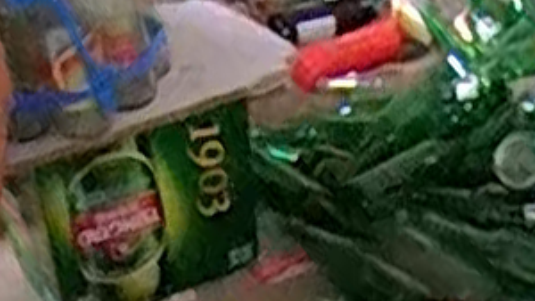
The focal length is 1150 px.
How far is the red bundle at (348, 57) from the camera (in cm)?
194.1
